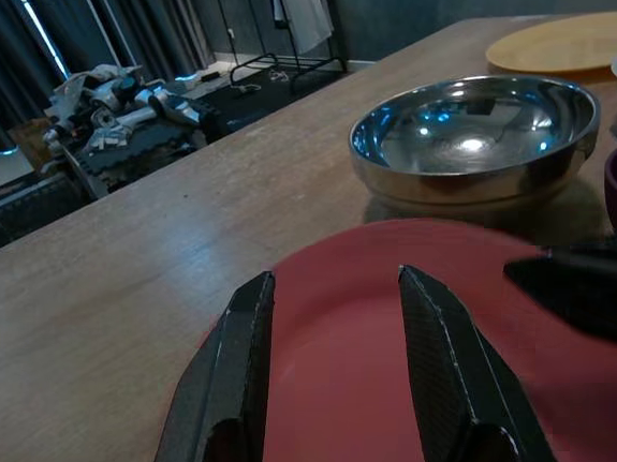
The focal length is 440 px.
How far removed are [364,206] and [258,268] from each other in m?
0.102

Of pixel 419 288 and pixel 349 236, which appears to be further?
pixel 349 236

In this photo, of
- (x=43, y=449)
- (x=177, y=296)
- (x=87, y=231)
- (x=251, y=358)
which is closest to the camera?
(x=251, y=358)

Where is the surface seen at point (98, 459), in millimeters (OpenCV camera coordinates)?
(-112, 121, 232)

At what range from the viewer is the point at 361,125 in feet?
1.186

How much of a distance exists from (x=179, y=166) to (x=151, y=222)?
137mm

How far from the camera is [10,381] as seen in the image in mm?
303

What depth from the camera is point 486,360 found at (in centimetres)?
7.3

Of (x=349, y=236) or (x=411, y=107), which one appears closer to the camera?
(x=349, y=236)

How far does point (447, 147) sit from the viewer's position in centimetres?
35.2

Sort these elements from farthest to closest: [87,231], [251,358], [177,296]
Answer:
[87,231] > [177,296] > [251,358]

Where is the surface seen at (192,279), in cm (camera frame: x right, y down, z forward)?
(-9.2, 3.9, 34.8)

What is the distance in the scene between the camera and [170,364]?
0.905ft

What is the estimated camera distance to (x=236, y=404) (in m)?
0.066

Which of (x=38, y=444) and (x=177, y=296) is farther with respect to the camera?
(x=177, y=296)

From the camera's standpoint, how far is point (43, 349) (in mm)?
323

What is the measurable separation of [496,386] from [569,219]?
0.845 ft

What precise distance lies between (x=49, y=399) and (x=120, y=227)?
21.8cm

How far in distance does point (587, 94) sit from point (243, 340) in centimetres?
30.7

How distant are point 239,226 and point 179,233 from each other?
65 millimetres

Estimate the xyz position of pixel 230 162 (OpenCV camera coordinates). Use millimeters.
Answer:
(-95, -83, 531)

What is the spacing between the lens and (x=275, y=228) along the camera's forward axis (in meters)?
0.377

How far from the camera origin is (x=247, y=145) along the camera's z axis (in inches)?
22.27
